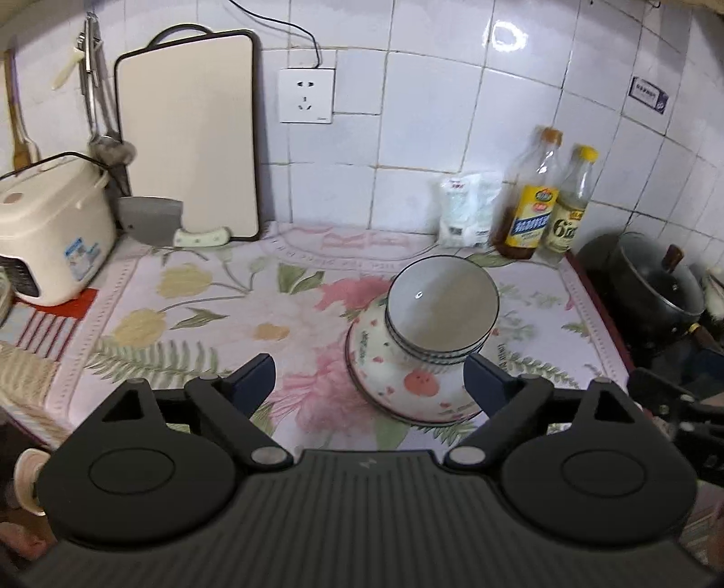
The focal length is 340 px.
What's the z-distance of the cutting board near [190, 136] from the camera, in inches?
18.8
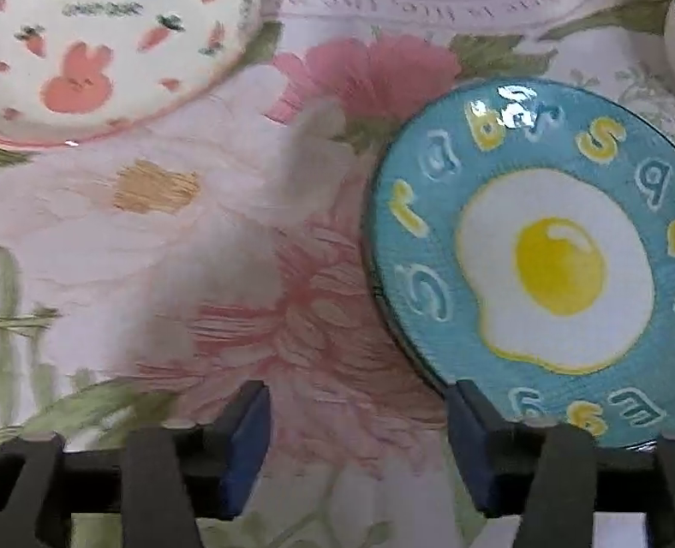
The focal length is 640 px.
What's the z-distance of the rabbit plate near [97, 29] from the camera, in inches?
14.3
